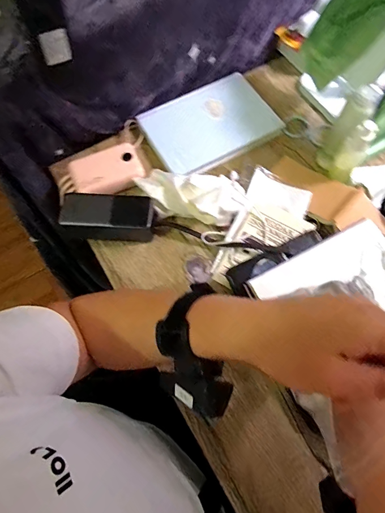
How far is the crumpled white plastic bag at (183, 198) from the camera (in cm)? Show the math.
Endpoints: (136, 184), (245, 195)
Actual span ≈ 16.6 cm
Span in the image = √((245 − 136)² + (195 − 184)²) = 110 px
Focal length ≈ 340 px
Depth = focal length × actual span ÷ span in the image = 340 × 16.6 ÷ 110 = 51.3 cm
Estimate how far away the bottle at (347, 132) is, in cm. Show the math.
Endpoints: (378, 92), (327, 172)
Actual span ≈ 13.9 cm
Span in the image = √((378 − 327)² + (172 − 92)²) = 95 px
Depth = focal length × actual span ÷ span in the image = 340 × 13.9 ÷ 95 = 49.7 cm
